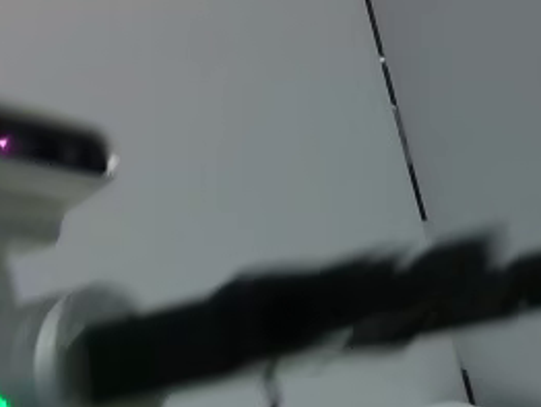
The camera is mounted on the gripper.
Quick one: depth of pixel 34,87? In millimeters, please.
858 mm
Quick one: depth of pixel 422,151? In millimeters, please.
929 mm
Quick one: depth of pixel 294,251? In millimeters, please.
924 mm
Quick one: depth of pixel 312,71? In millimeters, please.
924 mm
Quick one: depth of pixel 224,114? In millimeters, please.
902 mm
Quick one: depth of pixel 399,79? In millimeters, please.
930 mm
